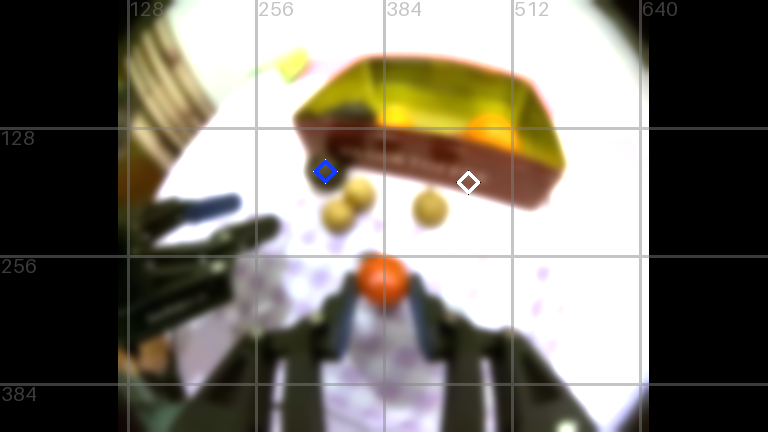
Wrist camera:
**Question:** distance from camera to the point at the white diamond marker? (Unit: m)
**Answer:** roughly 0.143 m

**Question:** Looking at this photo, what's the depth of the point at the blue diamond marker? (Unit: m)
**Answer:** roughly 0.154 m

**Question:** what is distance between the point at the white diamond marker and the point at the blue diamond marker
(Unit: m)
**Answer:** roughly 0.111 m

